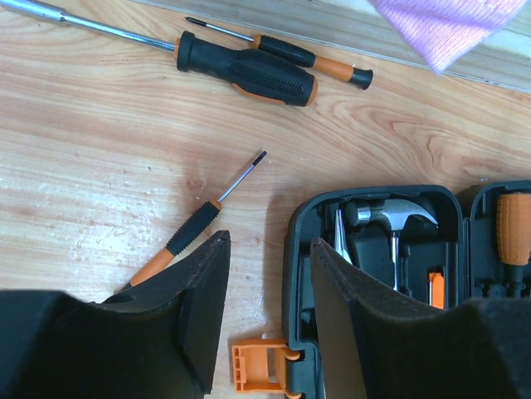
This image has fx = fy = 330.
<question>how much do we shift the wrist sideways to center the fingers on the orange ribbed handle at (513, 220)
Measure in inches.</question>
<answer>8.2 in right.</answer>
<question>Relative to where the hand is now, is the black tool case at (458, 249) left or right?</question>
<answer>Looks like right.</answer>
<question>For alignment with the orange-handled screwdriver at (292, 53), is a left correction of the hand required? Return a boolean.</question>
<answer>False</answer>
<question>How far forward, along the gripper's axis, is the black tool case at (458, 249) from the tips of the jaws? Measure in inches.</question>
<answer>2.2 in ahead.</answer>
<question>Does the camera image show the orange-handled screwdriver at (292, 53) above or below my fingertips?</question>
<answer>The orange-handled screwdriver at (292, 53) appears above the fingertips in the camera image.</answer>
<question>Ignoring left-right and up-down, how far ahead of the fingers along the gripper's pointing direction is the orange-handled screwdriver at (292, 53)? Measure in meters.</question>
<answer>0.151 m ahead.</answer>
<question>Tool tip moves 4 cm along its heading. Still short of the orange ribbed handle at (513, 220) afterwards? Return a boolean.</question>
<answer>True</answer>
